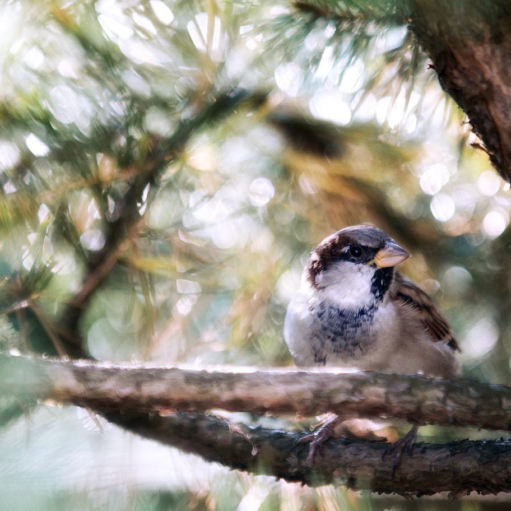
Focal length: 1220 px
Let's figure out how wide the small bird located at x=365, y=315 is. No need to be exact. Tell me briefly.
Around 6 centimetres across.
I'd like the distance from the camera to the small bird located at x=365, y=315. No need to be exact. Answer in a sentence.
It's roughly 56 centimetres from the lens.
